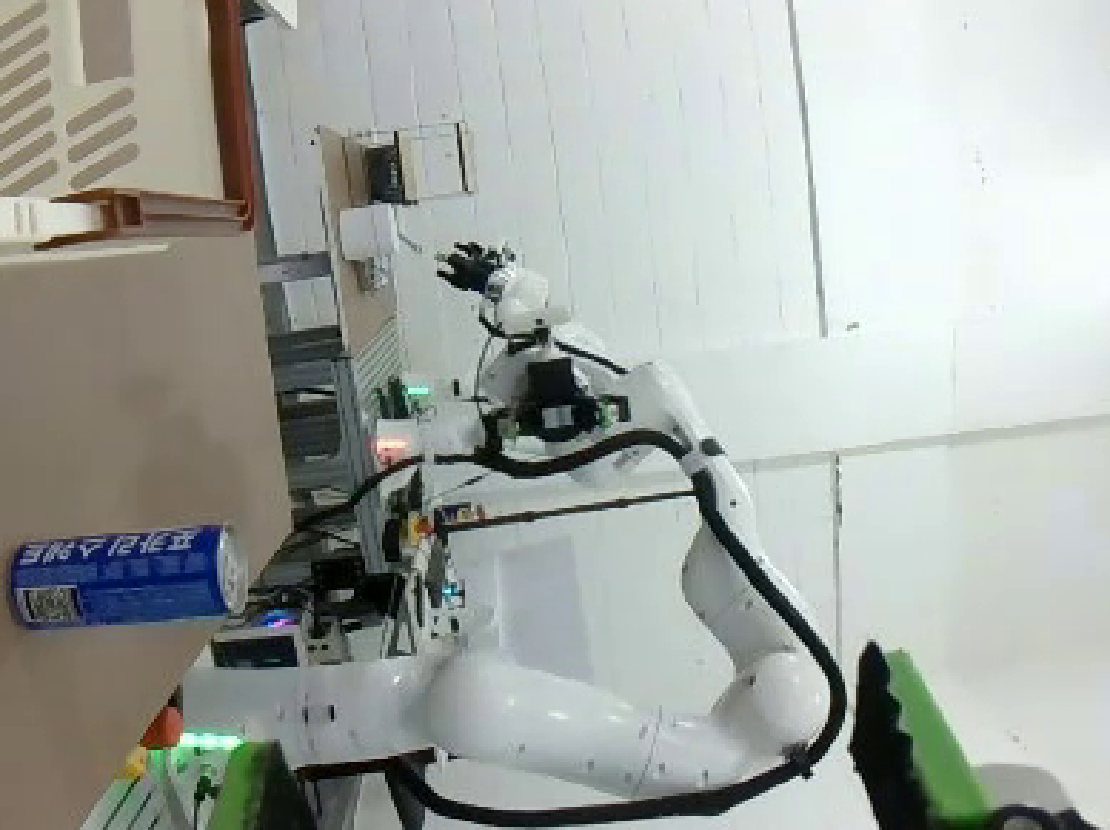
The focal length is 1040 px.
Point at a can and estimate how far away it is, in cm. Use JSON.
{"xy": [164, 571], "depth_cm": 54.0}
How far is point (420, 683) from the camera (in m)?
1.075
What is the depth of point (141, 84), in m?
0.379
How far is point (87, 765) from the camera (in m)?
0.612
